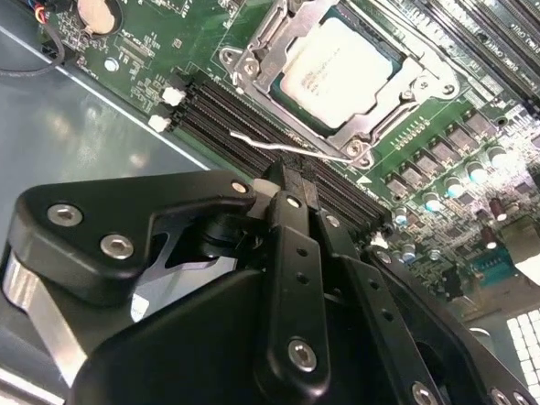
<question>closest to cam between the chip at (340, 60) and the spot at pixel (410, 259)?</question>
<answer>the chip at (340, 60)</answer>
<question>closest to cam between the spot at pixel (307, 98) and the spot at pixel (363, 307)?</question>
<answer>the spot at pixel (363, 307)</answer>
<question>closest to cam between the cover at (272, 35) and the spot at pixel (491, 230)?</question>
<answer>the cover at (272, 35)</answer>
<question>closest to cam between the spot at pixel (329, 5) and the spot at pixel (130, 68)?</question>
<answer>the spot at pixel (329, 5)</answer>
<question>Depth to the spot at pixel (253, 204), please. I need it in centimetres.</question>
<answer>11.7 cm</answer>
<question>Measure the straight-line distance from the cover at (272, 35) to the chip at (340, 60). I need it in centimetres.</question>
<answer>3.4 cm</answer>
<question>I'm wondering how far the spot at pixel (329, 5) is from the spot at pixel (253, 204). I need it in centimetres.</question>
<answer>9.9 cm</answer>
